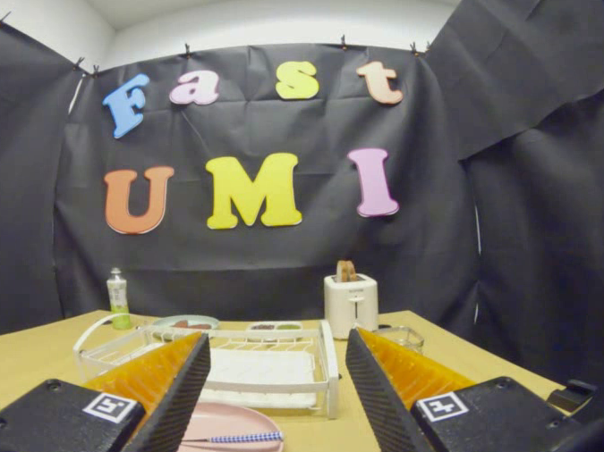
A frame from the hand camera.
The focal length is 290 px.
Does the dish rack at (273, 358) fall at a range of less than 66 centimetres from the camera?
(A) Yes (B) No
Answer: A
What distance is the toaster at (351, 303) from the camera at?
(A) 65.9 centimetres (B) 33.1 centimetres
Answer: A
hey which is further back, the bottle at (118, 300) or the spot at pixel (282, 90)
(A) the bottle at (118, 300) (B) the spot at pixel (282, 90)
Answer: B
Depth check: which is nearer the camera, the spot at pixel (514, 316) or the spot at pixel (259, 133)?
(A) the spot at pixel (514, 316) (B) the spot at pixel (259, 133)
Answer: A
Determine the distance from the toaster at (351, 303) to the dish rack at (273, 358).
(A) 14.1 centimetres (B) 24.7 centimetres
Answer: B
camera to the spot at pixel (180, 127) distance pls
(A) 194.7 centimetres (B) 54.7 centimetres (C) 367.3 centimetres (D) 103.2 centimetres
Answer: D
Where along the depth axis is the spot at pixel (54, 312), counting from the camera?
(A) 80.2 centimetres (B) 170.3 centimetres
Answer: A
